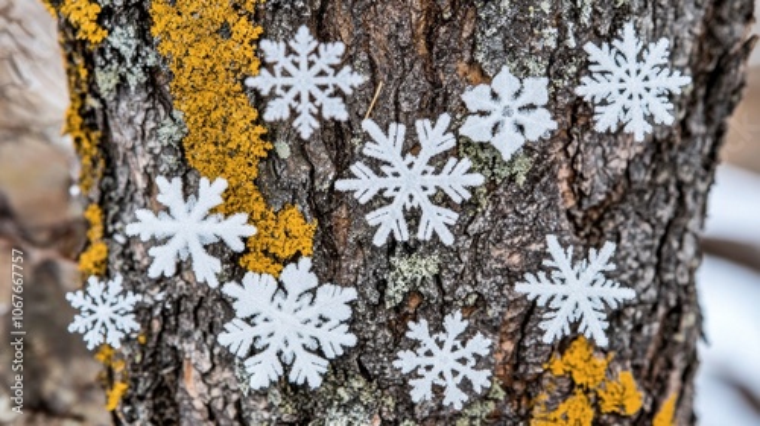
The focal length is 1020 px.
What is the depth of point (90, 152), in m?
0.405
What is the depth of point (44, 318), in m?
0.535
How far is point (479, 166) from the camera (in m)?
0.377
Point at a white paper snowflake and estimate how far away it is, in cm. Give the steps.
Location: (411, 180)
Edges: (371, 120), (450, 244)
Size in the image = sqrt((450 - 371)^2 + (244 - 120)^2) = 147 px
Real size ≈ 5.3 cm
Distance from the camera = focal length * real size / size in the image = 1020 * 5.3 / 147 = 36.8 cm
